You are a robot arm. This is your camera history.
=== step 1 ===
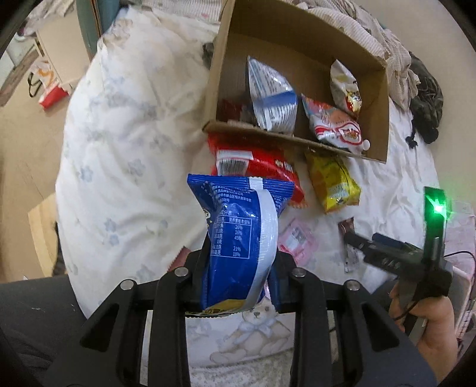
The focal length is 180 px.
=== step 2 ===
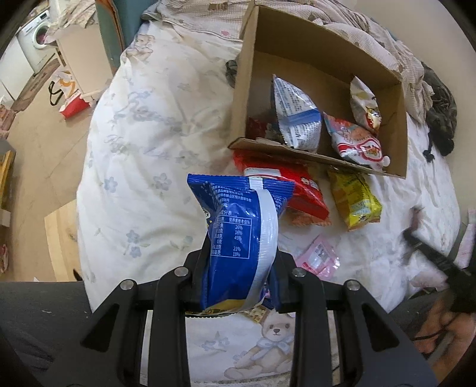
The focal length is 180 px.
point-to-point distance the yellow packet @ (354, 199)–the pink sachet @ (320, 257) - 94 mm
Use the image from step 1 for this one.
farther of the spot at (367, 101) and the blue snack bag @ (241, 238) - the spot at (367, 101)
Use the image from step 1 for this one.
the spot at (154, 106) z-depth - 220 mm
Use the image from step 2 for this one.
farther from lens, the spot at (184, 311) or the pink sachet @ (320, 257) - the pink sachet @ (320, 257)
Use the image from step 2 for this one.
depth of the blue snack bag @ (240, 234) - 85 mm
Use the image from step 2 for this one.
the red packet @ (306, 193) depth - 172 mm
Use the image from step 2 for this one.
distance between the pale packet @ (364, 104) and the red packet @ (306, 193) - 199 mm
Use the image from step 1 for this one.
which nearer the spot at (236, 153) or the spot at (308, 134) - the spot at (236, 153)
